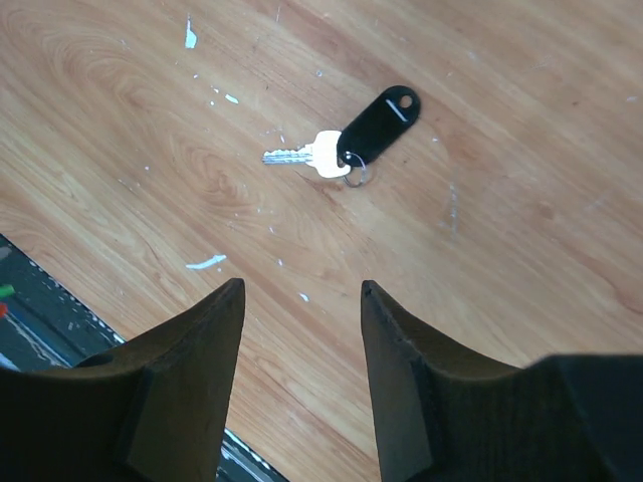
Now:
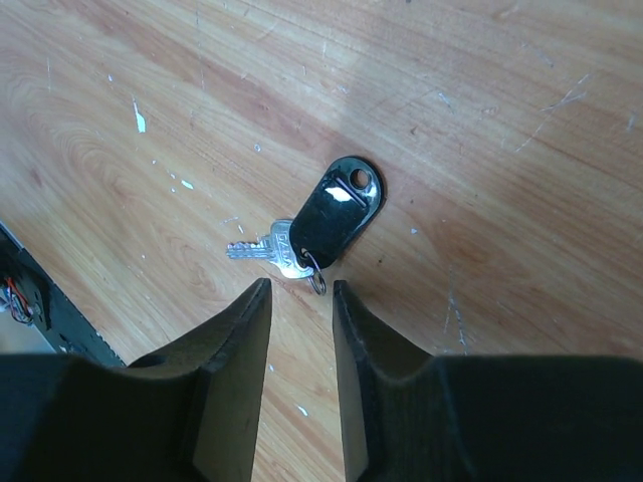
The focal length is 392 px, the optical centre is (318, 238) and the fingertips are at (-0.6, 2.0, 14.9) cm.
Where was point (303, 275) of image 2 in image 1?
[338, 174]
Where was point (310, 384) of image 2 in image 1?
[319, 270]
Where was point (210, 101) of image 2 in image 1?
[281, 32]
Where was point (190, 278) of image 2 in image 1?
[206, 186]
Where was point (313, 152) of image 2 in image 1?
[370, 80]
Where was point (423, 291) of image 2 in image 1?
[432, 182]
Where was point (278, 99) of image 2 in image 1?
[349, 39]
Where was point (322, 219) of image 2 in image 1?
[368, 130]
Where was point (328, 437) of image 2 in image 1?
[325, 316]
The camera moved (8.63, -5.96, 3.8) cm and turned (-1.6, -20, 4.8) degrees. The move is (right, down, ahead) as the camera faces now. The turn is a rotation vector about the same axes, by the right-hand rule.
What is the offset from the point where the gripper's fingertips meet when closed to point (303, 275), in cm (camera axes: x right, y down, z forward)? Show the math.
Match in image 1: (338, 174)
Lens distortion: small
Corrected for the turn = (338, 174) rotated by (1.6, 20, -4.8) degrees = (477, 149)
Parallax in x = 477 − 303 = 174 px
Pixels from centre = 477 − 318 = 159 px
Depth = (focal length × move right − pixels from centre × move ahead) ÷ parallax = (392 × 8.63 − 159 × 3.8) ÷ 174 = (3382.96 − 604.2) ÷ 174 = 2778.76 ÷ 174 = 16.0 cm
Right of the camera = (x − centre x) × depth ÷ focal length = (303 − 318) × 16.0 ÷ 392 = -0.6 cm
Down from the camera = (y − centre y) × depth ÷ focal length = (275 − 238) × 16.0 ÷ 392 = 1.5 cm
Offset = (right, down, depth) − fingertips = (-0.6, 1.5, 16.0) − (-0.6, 2.0, 14.9) = (0.0, -0.5, 1.1) cm
Would the fingertips close on that exact spot? maybe
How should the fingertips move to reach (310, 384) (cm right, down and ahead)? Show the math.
Match in image 1: (319, 270)
Lens distortion: small
Corrected for the turn = (319, 270) rotated by (1.6, 20, -4.8) degrees = (464, 254)
Parallax in x = 464 − 310 = 154 px
Pixels from centre = 464 − 318 = 146 px
Depth = (focal length × move right − pixels from centre × move ahead) ÷ parallax = (392 × 8.63 − 146 × 3.8) ÷ 154 = (3382.96 − 554.8) ÷ 154 = 2828.16 ÷ 154 = 18.4 cm
Right of the camera = (x − centre x) × depth ÷ focal length = (310 − 318) × 18.4 ÷ 392 = -0.4 cm
Down from the camera = (y − centre y) × depth ÷ focal length = (384 − 238) × 18.4 ÷ 392 = 6.9 cm
Offset = (right, down, depth) − fingertips = (-0.4, 6.9, 18.4) − (-0.6, 2.0, 14.9) = (0.2, 4.9, 3.5) cm
Would the fingertips close on that exact spot? no
